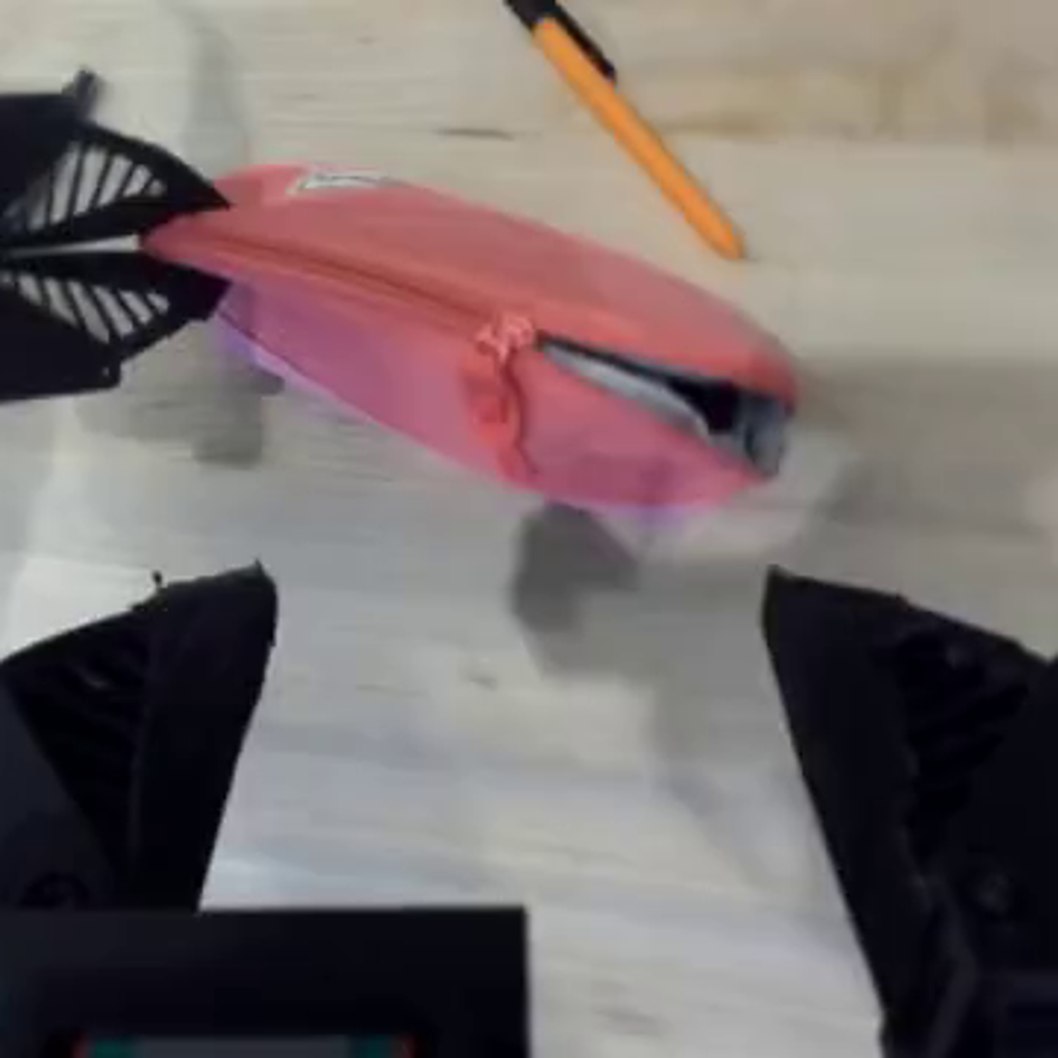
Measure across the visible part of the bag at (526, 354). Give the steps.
True size ≈ 21.3 cm
Edge pixels: (171, 224), (786, 450)
Size in pixels = √((786 − 171)² + (450 − 224)²) = 655 px
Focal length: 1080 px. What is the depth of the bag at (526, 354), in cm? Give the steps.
Distance = focal length × true size / size in pixels = 1080 × 21.3 / 655 = 35.1 cm
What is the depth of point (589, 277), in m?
0.327
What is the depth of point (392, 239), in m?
0.326
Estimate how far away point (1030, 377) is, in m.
0.371
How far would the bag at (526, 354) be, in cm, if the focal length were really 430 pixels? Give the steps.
Distance = focal length × true size / size in pixels = 430 × 21.3 / 655 = 14.0 cm
